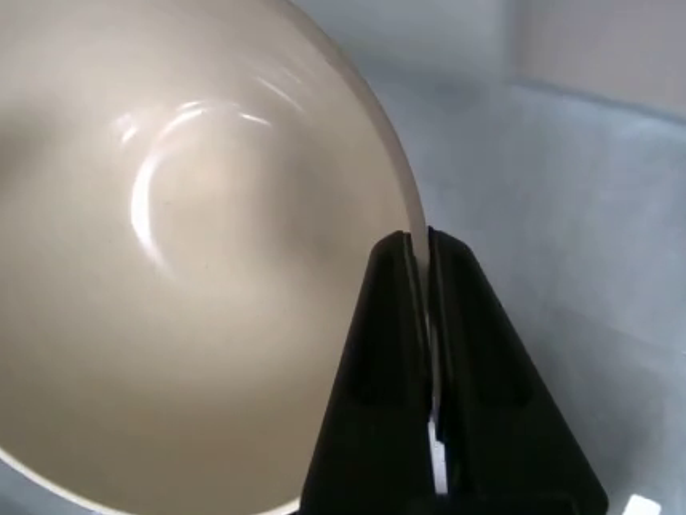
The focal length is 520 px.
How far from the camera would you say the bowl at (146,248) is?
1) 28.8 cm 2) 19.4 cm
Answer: 2)
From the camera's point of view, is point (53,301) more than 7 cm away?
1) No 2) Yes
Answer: 2)
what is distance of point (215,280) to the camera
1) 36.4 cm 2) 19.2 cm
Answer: 2)
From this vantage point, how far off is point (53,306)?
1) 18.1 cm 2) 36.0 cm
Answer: 1)
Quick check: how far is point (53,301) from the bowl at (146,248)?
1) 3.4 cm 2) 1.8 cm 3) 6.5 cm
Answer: 1)
